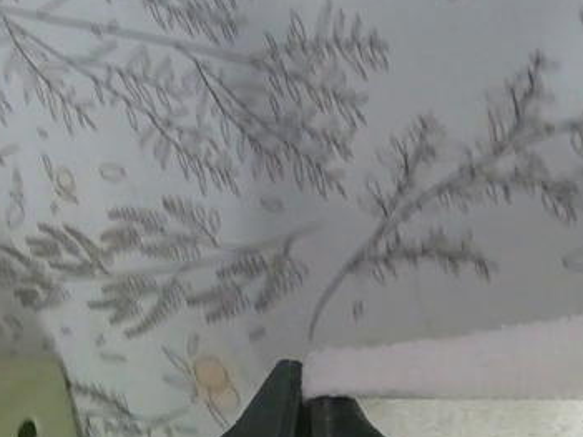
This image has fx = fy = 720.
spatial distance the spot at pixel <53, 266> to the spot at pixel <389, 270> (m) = 0.103
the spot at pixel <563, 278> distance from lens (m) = 0.155
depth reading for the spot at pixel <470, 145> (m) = 0.156
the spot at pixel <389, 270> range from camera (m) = 0.171
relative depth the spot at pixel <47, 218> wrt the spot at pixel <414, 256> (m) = 0.042
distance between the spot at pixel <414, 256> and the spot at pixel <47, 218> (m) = 0.108
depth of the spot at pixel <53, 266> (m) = 0.214
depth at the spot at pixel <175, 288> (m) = 0.198
